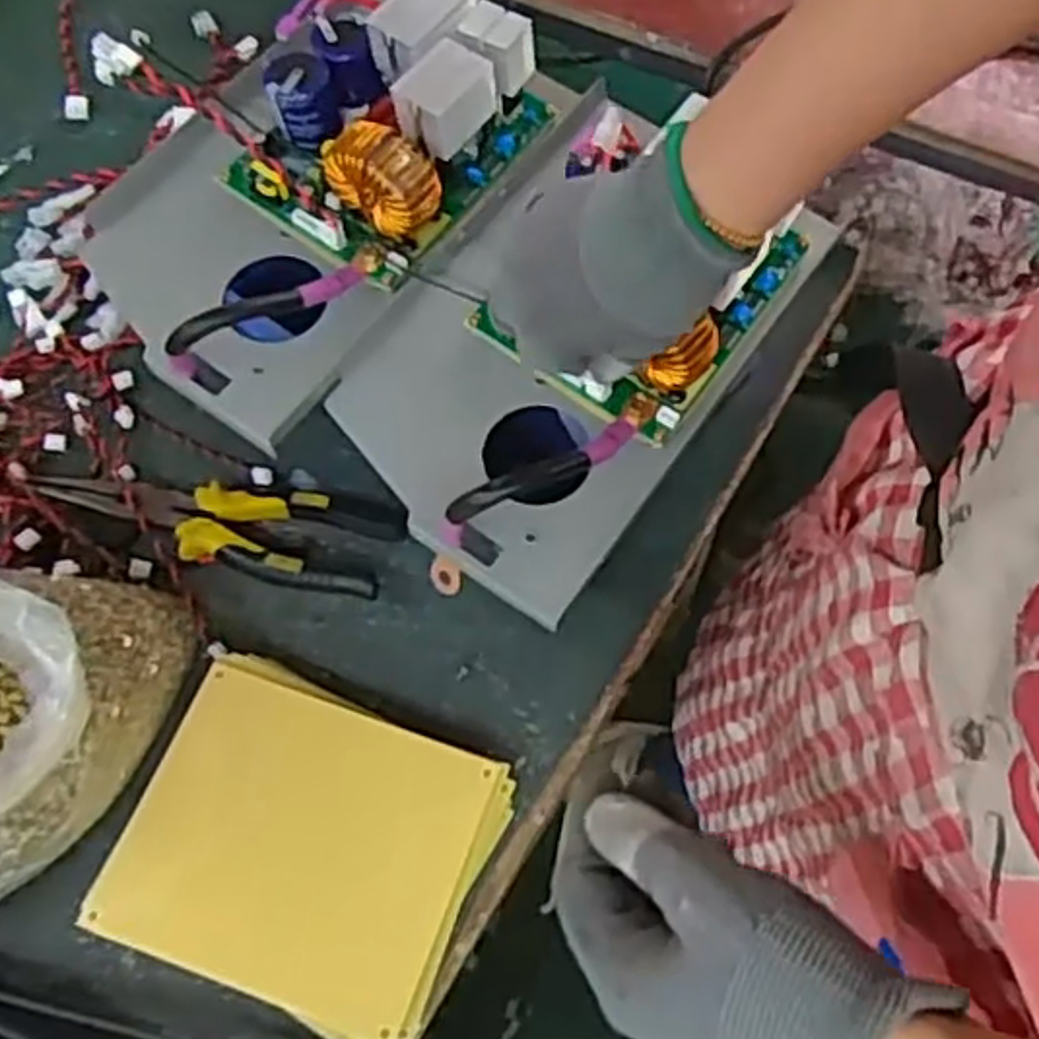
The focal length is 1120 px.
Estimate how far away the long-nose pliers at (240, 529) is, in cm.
59.9
